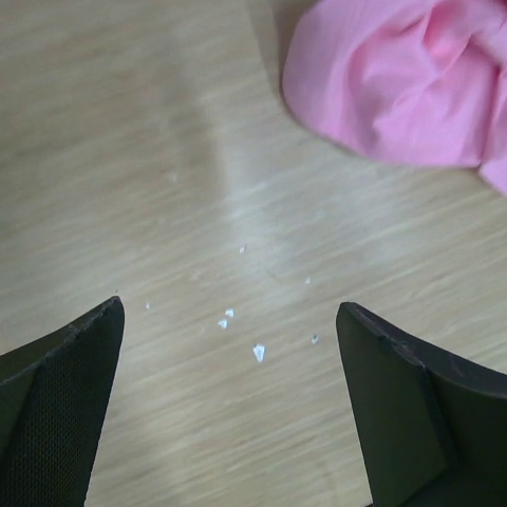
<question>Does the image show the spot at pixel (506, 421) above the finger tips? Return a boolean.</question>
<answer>false</answer>
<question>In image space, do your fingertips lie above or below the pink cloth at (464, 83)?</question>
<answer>below</answer>
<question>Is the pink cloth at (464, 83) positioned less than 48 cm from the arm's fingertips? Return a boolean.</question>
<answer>true</answer>
